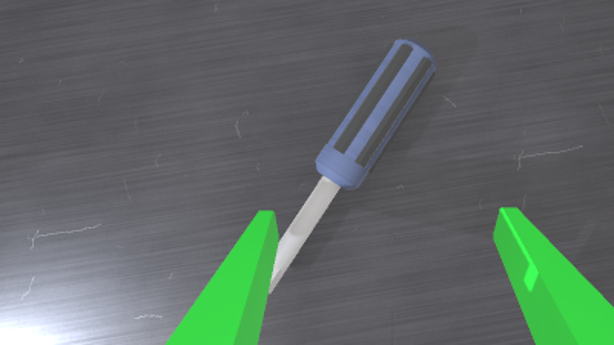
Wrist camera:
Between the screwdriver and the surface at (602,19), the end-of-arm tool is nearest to the screwdriver.
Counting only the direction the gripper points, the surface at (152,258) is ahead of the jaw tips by 0.8 centimetres.
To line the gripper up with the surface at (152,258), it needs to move 9.0 centimetres left.
